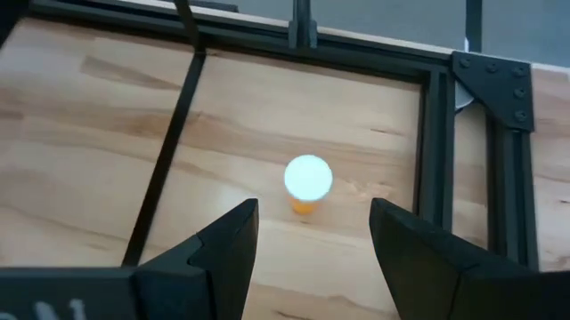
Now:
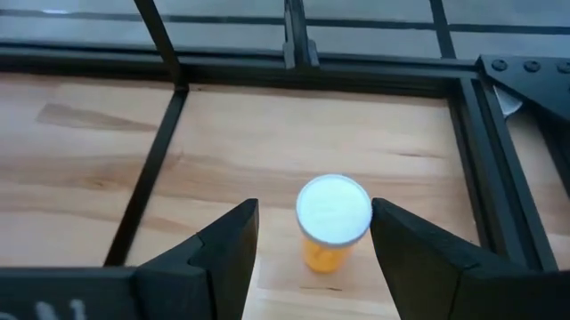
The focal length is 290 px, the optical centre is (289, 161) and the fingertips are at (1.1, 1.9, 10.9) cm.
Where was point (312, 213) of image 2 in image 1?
[294, 180]
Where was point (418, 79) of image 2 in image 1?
[397, 67]
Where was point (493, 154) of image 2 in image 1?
[438, 139]
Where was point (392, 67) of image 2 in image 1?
[379, 53]
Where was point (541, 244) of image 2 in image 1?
[446, 206]
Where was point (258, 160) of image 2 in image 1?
[262, 123]
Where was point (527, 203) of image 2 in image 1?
[448, 181]
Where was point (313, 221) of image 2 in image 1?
[296, 186]
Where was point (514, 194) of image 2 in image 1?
[443, 172]
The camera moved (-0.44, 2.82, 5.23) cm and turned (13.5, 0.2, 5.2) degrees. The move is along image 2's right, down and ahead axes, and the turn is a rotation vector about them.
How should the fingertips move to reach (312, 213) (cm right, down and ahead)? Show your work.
Same point in image 1: (294, 180)
Lens distortion: small
Without the rotation = (294, 180) rotated by (-13.5, -0.2, -5.2) degrees = (298, 250)
Disparity in y = 250 - 213 = 37 px
Pixels from centre = 250 - 161 = 89 px
Depth = (focal length × move down - pixels from centre × move ahead) / disparity = (290 × 2.82 - 89 × 5.23) / 37 = (817.8 - 465.47) / 37 = 352.33 / 37 = 9.5 cm
Right of the camera = (x - centre x) × depth / focal length = (312 - 289) × 9.5 / 290 = 0.8 cm
Down from the camera = (y - centre y) × depth / focal length = (213 - 161) × 9.5 / 290 = 1.7 cm
From the fingertips = (right, down, depth) - fingertips = (0.8, 1.7, 9.5) - (1.1, 1.9, 10.9) = (-0.3, -0.2, -1.4) cm
If I closed now, would that point be between the fingertips? yes
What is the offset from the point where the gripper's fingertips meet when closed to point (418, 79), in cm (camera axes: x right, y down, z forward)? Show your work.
Same point in image 1: (397, 67)
Lens distortion: small
Without the rotation = (397, 67) rotated by (-13.5, -0.2, -5.2) degrees = (385, 130)
Disparity in y = 130 - 79 = 51 px
Pixels from centre = 130 - 161 = -31 px
Depth = (focal length × move down - pixels from centre × move ahead) / disparity = (290 × 2.82 - (-31) × 5.23) / 51 = (817.8 - (-162.13)) / 51 = 979.93 / 51 = 19.2 cm
Right of the camera = (x - centre x) × depth / focal length = (418 - 289) × 19.2 / 290 = 8.5 cm
Down from the camera = (y - centre y) × depth / focal length = (79 - 161) × 19.2 / 290 = -5.4 cm
From the fingertips = (right, down, depth) - fingertips = (8.5, -5.4, 19.2) - (1.1, 1.9, 10.9) = (7.4, -7.3, 8.3) cm
If I closed now, would that point be between the fingertips? no
